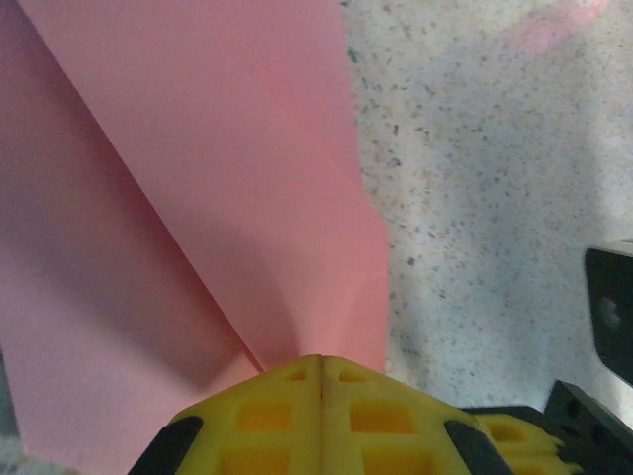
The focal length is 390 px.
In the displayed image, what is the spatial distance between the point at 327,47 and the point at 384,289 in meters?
0.080

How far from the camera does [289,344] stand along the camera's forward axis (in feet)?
0.341

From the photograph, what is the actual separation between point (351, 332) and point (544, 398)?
16.5cm

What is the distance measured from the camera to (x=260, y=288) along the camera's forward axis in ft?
0.312

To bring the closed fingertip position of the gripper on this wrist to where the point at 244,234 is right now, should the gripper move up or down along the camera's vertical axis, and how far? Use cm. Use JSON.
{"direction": "up", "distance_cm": 3.5}

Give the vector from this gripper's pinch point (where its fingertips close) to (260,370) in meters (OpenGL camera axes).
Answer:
(-0.016, -0.001, -0.007)

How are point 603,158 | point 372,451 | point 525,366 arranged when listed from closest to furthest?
1. point 372,451
2. point 525,366
3. point 603,158

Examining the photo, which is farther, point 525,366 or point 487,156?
point 525,366

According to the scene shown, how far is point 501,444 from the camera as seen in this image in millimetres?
116

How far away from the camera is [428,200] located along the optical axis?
150 millimetres

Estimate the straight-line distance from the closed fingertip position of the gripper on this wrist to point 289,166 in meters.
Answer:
0.053

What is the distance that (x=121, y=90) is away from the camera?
3.08 inches

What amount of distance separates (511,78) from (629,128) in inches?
7.55

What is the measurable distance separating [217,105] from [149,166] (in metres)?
0.020

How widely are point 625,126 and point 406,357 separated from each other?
28.8 centimetres

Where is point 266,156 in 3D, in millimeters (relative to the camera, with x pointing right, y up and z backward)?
(-12, 19, -93)

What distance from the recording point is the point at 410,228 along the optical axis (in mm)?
143

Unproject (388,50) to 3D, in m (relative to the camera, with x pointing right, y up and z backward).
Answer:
(0.025, 0.065, -0.135)

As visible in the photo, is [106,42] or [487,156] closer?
[106,42]

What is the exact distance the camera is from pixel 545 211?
0.699 feet

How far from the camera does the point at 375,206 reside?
13.2 cm

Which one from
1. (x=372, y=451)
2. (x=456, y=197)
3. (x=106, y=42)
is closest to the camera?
(x=372, y=451)

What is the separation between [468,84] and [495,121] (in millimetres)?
26

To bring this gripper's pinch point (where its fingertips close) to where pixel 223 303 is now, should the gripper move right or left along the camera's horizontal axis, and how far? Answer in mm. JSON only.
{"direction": "left", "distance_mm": 24}

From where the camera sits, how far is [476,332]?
172mm

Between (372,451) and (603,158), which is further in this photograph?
(603,158)

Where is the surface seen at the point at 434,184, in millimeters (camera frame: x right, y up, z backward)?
(47, 21, -152)
